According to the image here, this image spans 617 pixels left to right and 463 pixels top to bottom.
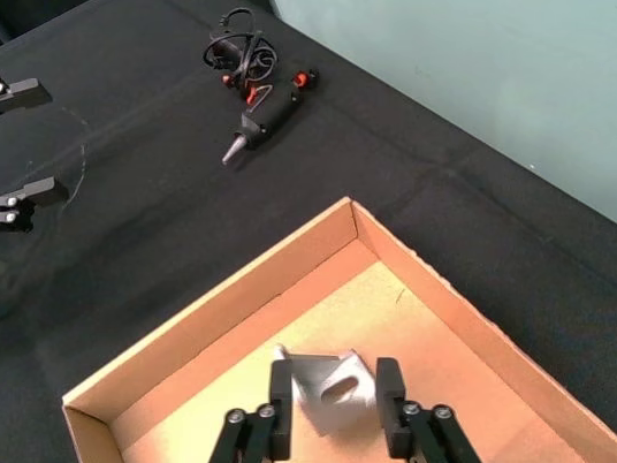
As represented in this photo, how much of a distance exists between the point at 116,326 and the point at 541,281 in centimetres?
27.4

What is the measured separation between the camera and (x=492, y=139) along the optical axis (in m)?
0.737

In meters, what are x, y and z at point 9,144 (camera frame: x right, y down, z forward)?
(-0.310, -0.090, 0.458)

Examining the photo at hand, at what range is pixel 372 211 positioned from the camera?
321 mm

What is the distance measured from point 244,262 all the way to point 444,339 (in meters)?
0.142

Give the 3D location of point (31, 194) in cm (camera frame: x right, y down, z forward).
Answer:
(-16.4, -2.2, 26.3)

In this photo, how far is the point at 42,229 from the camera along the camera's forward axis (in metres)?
0.377

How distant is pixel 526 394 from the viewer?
22.9 cm

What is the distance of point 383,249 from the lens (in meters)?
0.280

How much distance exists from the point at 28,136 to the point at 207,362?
0.342m

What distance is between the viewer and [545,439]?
0.224m

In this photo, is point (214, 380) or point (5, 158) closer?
point (214, 380)

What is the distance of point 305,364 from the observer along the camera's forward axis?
9.80 inches

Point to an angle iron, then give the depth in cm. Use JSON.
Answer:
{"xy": [325, 392], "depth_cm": 24.3}

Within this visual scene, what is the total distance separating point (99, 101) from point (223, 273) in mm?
278

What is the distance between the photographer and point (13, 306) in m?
0.337

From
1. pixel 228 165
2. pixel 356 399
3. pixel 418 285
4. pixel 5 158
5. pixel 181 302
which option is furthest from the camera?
pixel 5 158

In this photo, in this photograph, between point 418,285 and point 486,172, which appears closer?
point 418,285
